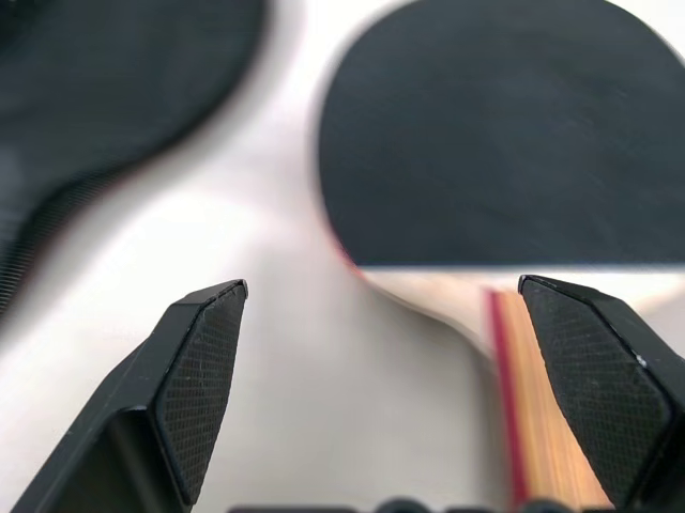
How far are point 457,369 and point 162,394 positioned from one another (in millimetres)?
104

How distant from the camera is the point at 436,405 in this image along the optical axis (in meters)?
0.14

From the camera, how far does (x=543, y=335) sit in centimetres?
9.4

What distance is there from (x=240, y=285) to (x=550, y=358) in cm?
7.2

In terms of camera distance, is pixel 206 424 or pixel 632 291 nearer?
pixel 206 424

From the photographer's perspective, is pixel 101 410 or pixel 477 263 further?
pixel 477 263

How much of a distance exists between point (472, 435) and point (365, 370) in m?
0.04

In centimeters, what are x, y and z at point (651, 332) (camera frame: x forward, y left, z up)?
(6.8, -5.1, -1.2)

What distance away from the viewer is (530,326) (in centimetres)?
13.2

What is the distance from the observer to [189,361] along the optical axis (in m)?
0.07

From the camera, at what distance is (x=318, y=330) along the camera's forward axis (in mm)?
145

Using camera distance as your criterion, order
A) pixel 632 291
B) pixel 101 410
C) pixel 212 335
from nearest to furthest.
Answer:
pixel 101 410
pixel 212 335
pixel 632 291

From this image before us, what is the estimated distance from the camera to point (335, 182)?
6.30 inches

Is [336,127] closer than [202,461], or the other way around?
[202,461]

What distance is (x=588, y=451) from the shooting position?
7.5 cm

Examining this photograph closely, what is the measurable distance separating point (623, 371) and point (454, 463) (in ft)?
0.25

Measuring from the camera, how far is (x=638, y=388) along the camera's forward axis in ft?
0.20

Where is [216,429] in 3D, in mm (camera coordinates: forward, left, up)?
(81, 23, -33)

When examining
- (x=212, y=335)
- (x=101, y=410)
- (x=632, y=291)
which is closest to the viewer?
(x=101, y=410)

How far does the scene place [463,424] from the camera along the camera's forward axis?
132 millimetres

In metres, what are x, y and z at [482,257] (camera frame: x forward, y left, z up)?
(0.148, -0.051, 0.000)

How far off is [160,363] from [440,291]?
0.10m
